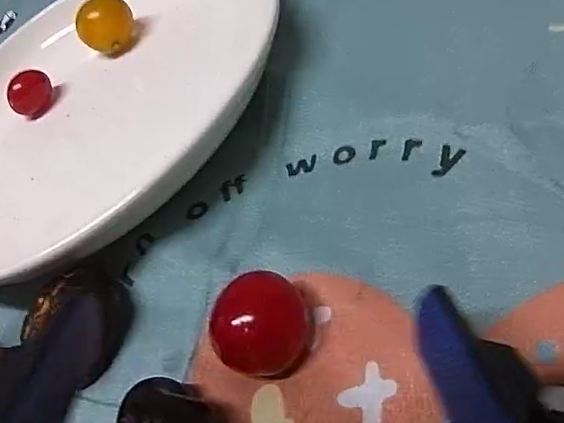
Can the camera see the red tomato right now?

Yep

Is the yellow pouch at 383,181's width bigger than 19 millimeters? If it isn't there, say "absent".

absent

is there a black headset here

Nope

